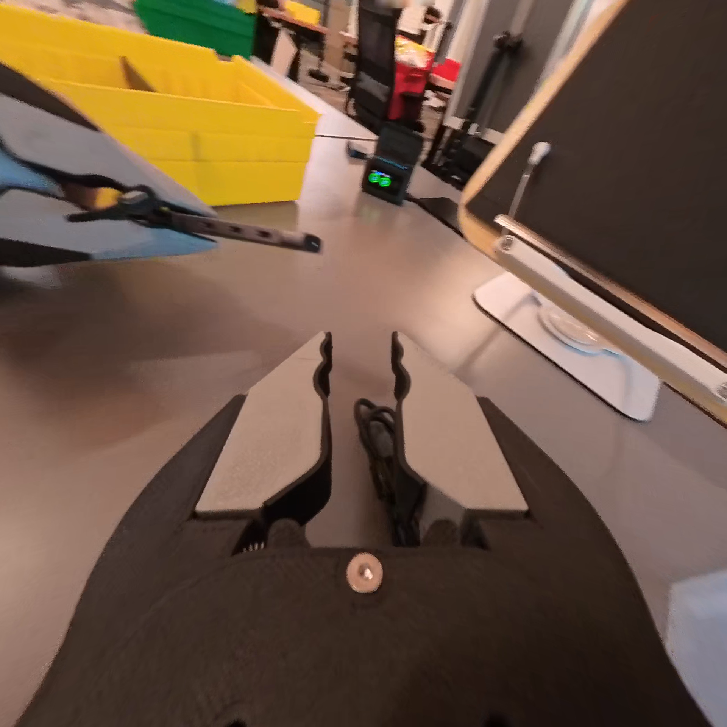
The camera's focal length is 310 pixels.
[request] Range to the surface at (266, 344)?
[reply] 24.9 cm
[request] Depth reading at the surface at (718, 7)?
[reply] 22.7 cm
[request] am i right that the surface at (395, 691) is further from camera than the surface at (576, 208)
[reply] No
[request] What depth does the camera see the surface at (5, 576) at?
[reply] 13.0 cm
